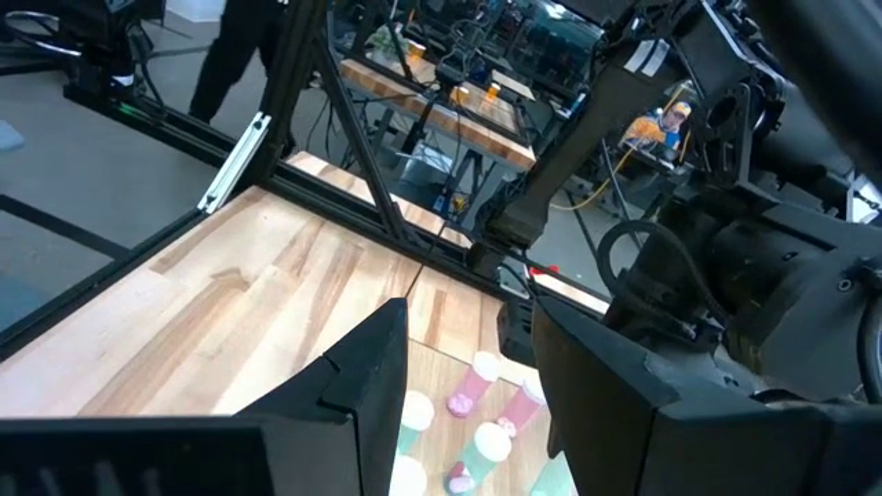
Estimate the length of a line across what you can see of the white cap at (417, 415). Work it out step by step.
Physical size ~ 2.3 cm
Endpoints: (415, 428), (421, 393)
Apparent size = sqrt((421 - 415)**2 + (428 - 393)**2) = 36 px
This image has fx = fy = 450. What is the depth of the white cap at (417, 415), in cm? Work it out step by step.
Depth = focal length * physical size / apparent size = 450 * 2.3 / 36 = 28.8 cm
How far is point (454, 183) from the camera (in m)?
2.626
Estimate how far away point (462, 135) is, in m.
1.601
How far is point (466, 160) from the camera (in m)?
2.636
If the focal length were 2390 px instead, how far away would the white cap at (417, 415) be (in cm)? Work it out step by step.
Depth = focal length * physical size / apparent size = 2390 * 2.3 / 36 = 152.7 cm
